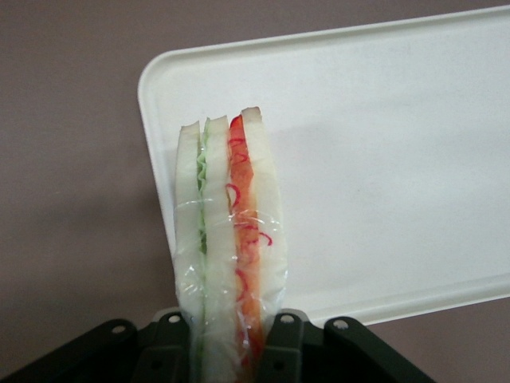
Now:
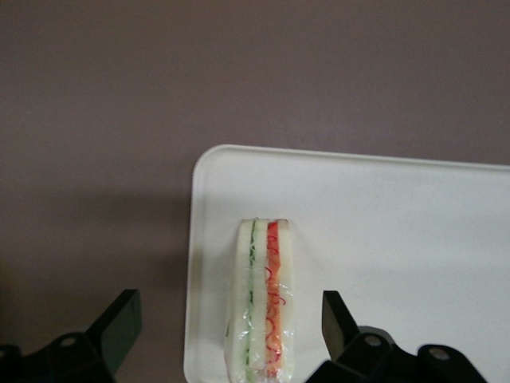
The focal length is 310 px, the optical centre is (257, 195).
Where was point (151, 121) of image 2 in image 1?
[67, 44]
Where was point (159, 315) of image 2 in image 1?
[144, 277]
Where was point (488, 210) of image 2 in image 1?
[493, 67]
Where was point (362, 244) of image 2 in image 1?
[357, 141]
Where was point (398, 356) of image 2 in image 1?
on the gripper
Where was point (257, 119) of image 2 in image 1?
[200, 13]
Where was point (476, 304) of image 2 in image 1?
[496, 180]
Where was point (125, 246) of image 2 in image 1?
[81, 208]
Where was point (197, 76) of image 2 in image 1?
out of view
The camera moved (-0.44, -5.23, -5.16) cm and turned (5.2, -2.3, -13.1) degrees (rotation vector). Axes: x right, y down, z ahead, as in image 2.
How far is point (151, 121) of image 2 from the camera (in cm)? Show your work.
In image 1: (67, 44)
Lens distortion: small
Corrected for the turn = (67, 44) rotated by (-5.2, 2.3, 13.1) degrees = (125, 45)
Shift in y = 45 − 121 = -76 px
Pixels from centre = 45 − 195 = -150 px
Depth = (focal length × move down − pixels from centre × move ahead) / shift = (310 × (-5.23) − (-150) × (-5.16)) / (-76) = (-1621.3 − 774) / (-76) = -2395.3 / (-76) = 31.5 cm
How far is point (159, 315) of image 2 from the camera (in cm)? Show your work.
In image 1: (144, 277)
Lens distortion: small
Corrected for the turn = (144, 277) rotated by (-5.2, 2.3, 13.1) degrees = (136, 279)
Shift in y = 279 − 315 = -36 px
Pixels from centre = 279 − 195 = 84 px
Depth = (focal length × move down − pixels from centre × move ahead) / shift = (310 × (-5.23) − 84 × (-5.16)) / (-36) = (-1621.3 − (-433.44)) / (-36) = -1187.86 / (-36) = 33.0 cm
